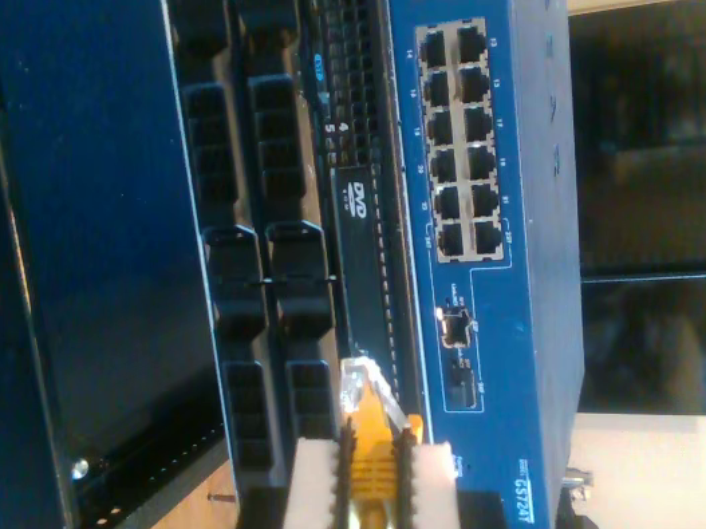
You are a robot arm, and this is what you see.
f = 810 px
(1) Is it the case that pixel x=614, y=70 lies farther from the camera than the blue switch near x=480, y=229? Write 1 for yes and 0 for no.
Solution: 1
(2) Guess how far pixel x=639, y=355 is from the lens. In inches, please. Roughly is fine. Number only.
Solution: 109
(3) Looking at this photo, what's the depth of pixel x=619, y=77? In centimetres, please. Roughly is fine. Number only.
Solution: 261
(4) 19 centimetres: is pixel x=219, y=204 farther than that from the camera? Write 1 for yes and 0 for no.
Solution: 1
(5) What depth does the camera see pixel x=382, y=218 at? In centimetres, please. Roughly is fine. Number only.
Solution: 31
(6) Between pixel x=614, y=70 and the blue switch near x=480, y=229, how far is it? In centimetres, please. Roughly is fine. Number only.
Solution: 252
